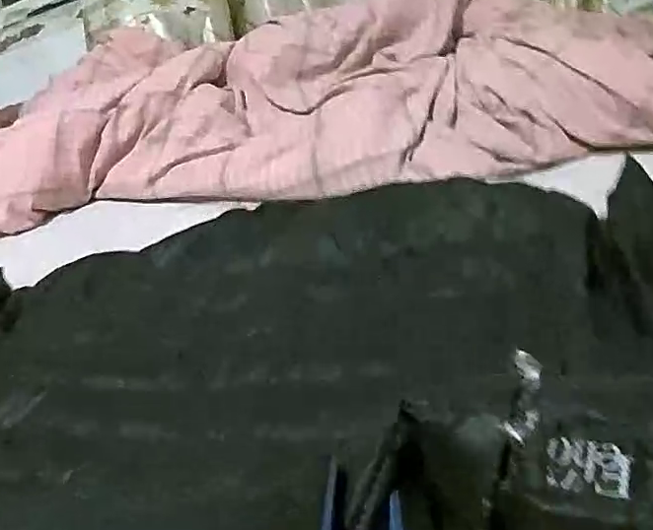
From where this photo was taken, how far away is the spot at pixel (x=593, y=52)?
0.626 metres
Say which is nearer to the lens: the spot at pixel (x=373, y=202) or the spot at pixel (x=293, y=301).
the spot at pixel (x=293, y=301)
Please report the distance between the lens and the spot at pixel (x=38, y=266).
0.671 metres
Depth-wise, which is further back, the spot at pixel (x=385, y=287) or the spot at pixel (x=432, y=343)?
the spot at pixel (x=385, y=287)
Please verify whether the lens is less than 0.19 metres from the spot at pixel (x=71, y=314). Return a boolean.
false
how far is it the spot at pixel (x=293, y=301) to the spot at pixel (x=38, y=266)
0.410 metres
